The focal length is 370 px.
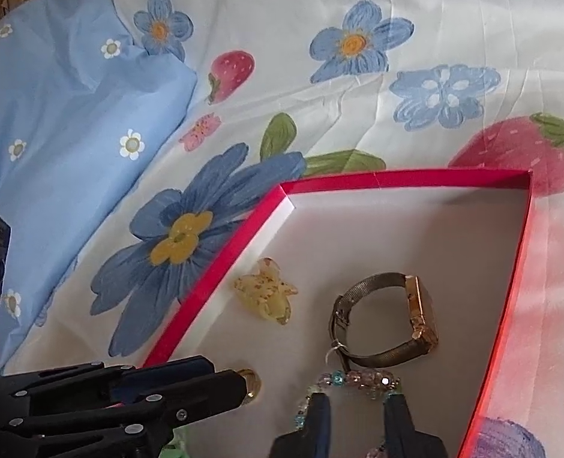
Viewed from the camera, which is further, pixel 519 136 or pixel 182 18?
pixel 182 18

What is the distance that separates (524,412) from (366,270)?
0.433ft

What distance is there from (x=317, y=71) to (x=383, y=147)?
0.198 meters

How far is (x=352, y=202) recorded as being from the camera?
0.287 m

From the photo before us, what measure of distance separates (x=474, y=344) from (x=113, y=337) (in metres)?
0.327

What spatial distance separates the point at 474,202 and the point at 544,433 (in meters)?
0.153

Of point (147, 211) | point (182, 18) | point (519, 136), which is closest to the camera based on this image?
point (519, 136)

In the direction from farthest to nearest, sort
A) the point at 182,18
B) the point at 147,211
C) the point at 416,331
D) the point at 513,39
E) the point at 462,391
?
the point at 182,18 → the point at 147,211 → the point at 513,39 → the point at 416,331 → the point at 462,391

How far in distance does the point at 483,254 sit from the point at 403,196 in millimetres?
83

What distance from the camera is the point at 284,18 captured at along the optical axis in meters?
0.493

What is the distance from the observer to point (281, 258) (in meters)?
0.287

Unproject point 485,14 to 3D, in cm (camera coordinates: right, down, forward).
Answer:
(21.5, -27.1, 33.6)

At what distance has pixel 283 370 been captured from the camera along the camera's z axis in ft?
0.670

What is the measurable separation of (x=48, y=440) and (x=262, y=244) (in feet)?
0.775

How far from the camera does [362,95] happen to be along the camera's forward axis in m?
0.387

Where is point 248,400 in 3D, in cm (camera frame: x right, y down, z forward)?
(-2.2, 9.8, 19.9)

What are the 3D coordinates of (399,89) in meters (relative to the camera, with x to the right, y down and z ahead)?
(0.116, -0.152, 0.359)

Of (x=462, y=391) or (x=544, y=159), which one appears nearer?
(x=462, y=391)

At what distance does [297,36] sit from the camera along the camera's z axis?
0.497 meters

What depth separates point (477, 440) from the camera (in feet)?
0.382

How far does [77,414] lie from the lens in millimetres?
112

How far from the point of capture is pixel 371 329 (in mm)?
192

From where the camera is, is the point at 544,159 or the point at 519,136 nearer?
the point at 544,159
